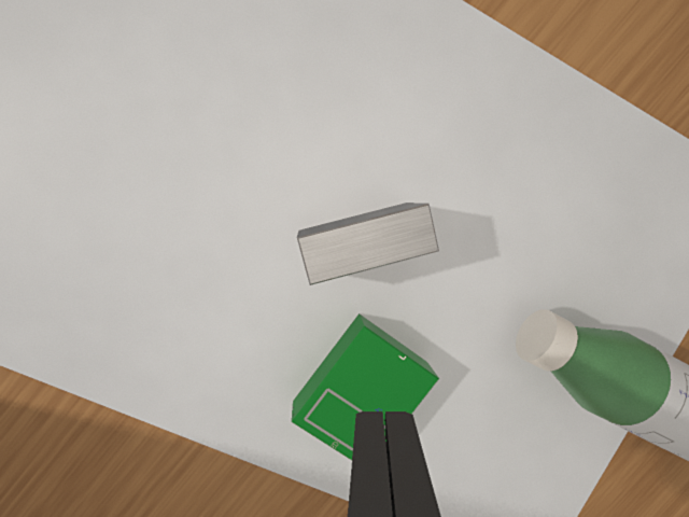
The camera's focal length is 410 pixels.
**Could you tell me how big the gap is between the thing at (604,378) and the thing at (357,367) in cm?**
5

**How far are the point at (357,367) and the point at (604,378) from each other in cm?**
12

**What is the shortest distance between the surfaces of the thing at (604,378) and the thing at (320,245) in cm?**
8

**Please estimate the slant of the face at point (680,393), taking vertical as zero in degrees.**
70

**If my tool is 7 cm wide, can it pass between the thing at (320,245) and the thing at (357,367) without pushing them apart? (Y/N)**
N.

